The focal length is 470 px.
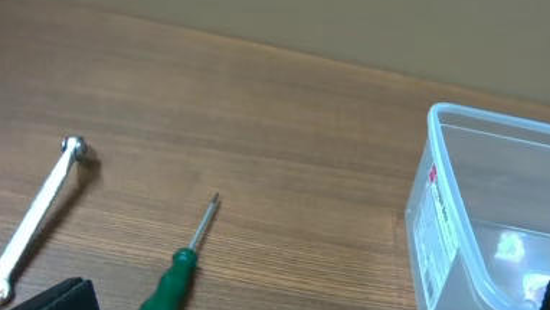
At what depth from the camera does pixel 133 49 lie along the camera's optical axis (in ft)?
1.77

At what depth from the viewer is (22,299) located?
0.28 metres

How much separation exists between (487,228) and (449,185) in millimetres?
148

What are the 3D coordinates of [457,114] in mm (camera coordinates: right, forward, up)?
(131, 325, 29)

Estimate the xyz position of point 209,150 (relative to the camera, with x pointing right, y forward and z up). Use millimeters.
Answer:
(-55, 410, 4)

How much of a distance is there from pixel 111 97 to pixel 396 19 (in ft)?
1.13

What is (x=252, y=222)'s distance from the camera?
0.35 metres

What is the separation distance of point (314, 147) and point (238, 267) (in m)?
0.16

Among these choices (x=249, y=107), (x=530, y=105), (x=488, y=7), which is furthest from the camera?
(x=530, y=105)

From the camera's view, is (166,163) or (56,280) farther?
(166,163)

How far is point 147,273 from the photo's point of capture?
0.30 m

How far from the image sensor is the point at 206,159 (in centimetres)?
39.8

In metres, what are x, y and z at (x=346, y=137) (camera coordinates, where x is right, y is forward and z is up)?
(0.071, 0.457, 0.017)

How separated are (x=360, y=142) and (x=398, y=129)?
0.06 metres

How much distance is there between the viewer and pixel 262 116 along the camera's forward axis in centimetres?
46.7

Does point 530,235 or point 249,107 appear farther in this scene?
point 249,107

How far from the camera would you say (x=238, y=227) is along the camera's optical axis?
0.34 m

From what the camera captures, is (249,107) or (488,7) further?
(488,7)

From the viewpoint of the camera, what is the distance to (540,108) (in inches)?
23.15

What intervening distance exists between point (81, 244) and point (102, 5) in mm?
405

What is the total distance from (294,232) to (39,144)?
0.693ft

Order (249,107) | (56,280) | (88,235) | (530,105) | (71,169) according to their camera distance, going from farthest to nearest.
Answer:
(530,105)
(249,107)
(71,169)
(88,235)
(56,280)

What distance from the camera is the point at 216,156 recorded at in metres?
0.40
